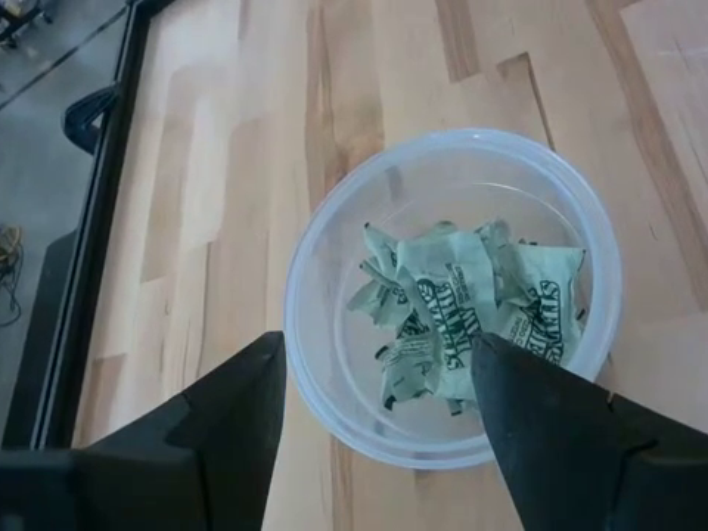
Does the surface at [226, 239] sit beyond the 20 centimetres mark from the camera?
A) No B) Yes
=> B
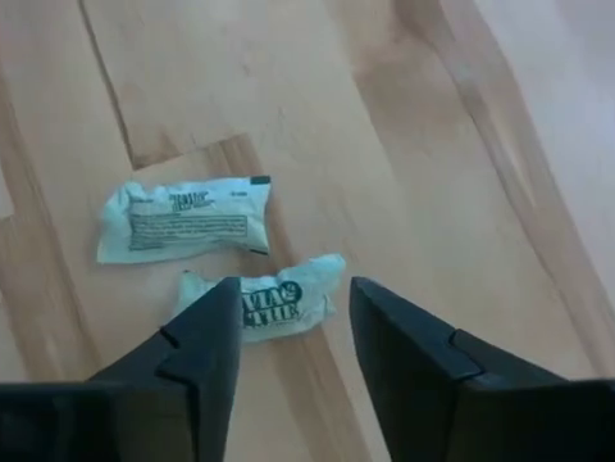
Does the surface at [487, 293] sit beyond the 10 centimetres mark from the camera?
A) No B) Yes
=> B
